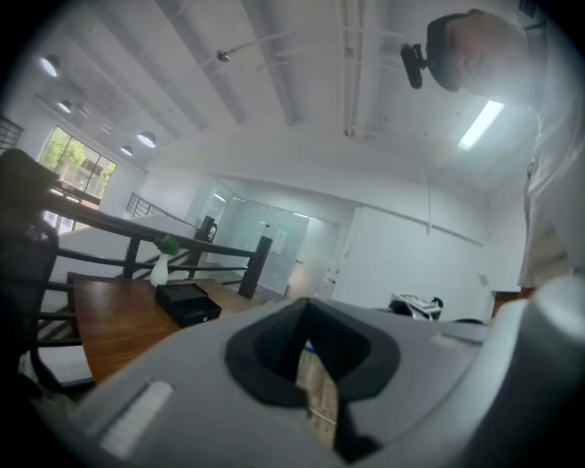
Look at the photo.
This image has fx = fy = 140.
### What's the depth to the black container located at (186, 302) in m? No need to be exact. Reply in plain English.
Along the camera's viewing axis, the black container located at (186, 302) is 0.6 m out.

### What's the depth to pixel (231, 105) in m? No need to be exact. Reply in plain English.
Along the camera's viewing axis, pixel (231, 105) is 2.5 m out.

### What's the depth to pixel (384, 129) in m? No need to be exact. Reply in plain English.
Along the camera's viewing axis, pixel (384, 129) is 1.8 m out.

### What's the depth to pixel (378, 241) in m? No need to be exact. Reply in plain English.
Along the camera's viewing axis, pixel (378, 241) is 1.8 m out.

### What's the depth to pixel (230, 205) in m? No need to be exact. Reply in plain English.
Along the camera's viewing axis, pixel (230, 205) is 4.6 m out.

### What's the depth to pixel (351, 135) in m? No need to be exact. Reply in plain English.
Along the camera's viewing axis, pixel (351, 135) is 2.2 m out.

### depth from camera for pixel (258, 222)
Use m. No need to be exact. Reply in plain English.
In camera coordinates, pixel (258, 222) has a depth of 4.6 m.

